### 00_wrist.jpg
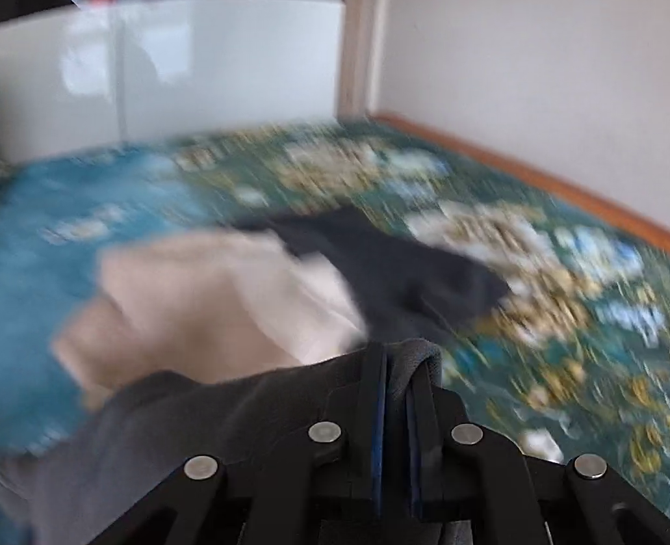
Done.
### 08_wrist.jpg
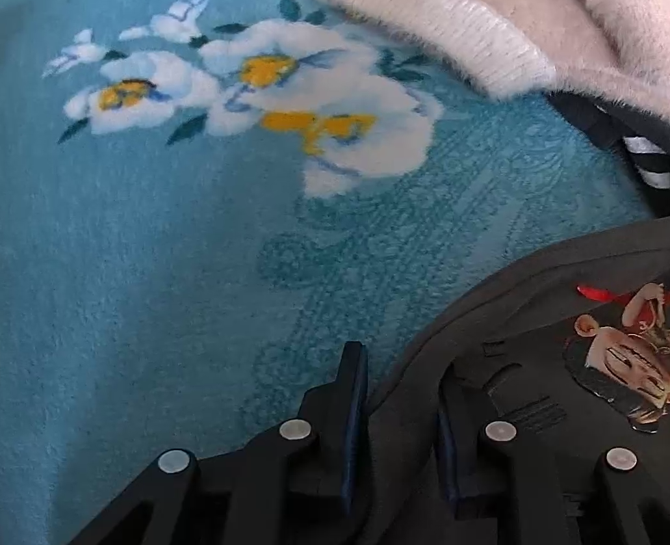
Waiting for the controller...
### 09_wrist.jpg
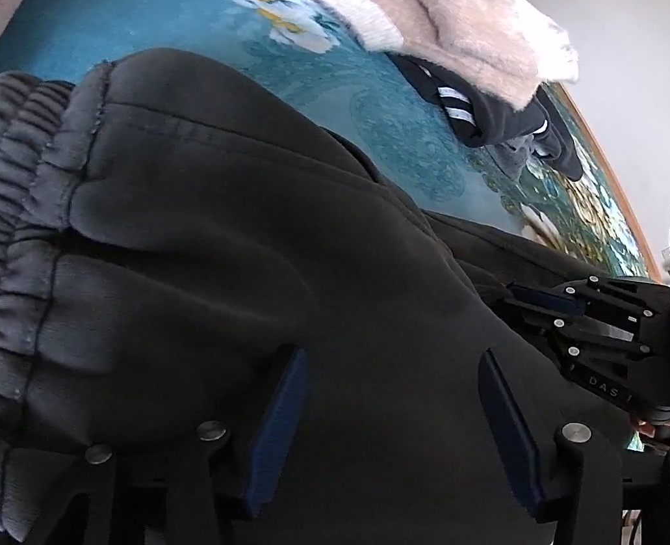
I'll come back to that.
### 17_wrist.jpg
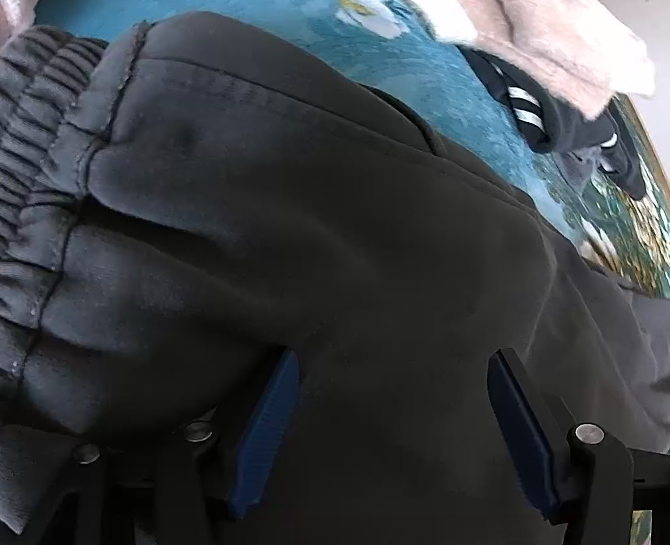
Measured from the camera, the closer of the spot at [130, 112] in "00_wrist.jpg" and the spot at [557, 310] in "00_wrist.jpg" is the spot at [557, 310] in "00_wrist.jpg".
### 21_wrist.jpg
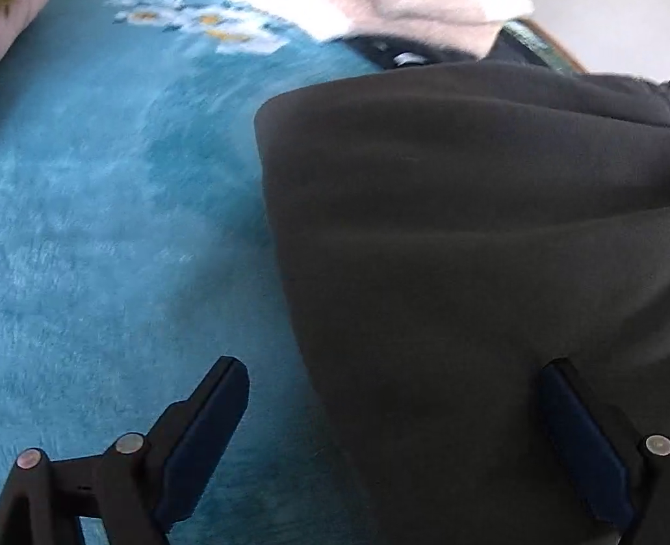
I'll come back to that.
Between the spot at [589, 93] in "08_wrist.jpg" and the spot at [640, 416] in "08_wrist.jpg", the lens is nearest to the spot at [640, 416] in "08_wrist.jpg".
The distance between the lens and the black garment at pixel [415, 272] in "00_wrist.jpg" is 0.55 metres.
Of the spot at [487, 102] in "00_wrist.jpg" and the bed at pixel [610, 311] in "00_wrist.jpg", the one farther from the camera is the spot at [487, 102] in "00_wrist.jpg".
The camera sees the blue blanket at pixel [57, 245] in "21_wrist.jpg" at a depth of 0.15 metres.
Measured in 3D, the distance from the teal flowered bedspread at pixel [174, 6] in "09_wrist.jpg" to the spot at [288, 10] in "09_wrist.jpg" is 0.12 metres.
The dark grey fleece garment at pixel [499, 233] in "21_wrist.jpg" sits 0.12 metres from the camera.
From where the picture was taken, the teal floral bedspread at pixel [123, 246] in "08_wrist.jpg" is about 0.13 metres away.
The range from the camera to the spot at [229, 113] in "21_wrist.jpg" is 0.25 metres.
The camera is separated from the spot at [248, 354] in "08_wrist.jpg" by 0.13 metres.
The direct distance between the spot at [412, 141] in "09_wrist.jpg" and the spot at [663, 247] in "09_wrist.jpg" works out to 2.21 metres.
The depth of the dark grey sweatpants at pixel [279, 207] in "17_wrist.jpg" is 0.11 metres.
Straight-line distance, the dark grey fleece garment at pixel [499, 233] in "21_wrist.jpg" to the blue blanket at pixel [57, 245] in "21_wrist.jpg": 0.19 metres.
